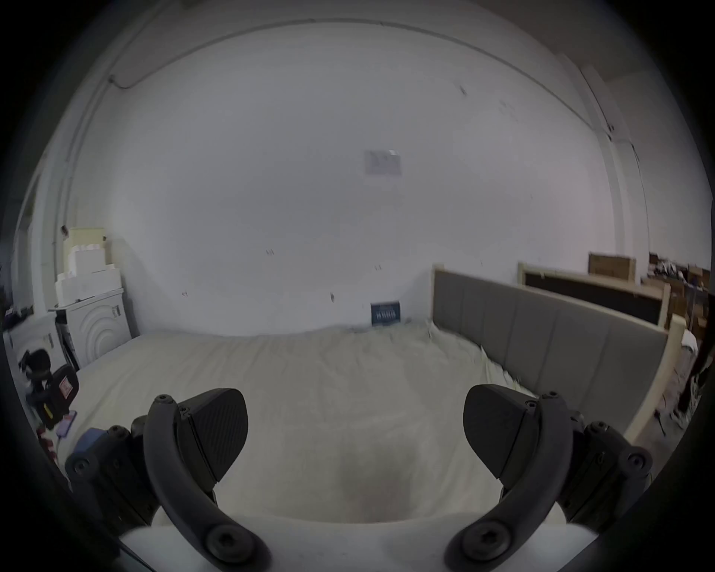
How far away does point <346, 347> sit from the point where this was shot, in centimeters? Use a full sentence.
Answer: Point <346, 347> sits 92.2 cm from the camera.
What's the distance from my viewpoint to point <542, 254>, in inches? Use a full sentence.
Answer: The camera is separated from point <542, 254> by 54.4 in.
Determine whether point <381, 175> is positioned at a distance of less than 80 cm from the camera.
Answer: no
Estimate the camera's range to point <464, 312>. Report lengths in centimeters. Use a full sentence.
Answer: The z-distance from the camera to point <464, 312> is 84.7 cm.
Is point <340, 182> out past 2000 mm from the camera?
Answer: no
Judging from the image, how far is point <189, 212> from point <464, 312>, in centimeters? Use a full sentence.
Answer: The real-world distance between point <189, 212> and point <464, 312> is approximately 163.7 cm.
